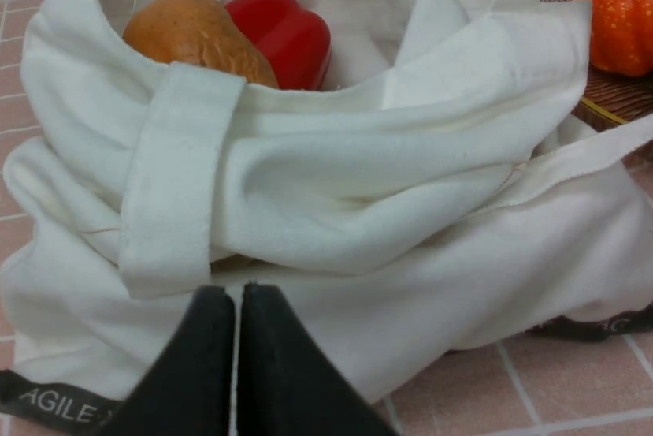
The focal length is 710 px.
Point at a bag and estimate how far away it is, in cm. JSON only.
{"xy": [434, 208], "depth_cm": 20.7}
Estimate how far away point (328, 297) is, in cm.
21.7
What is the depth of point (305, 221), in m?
0.201
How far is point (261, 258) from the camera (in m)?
0.198
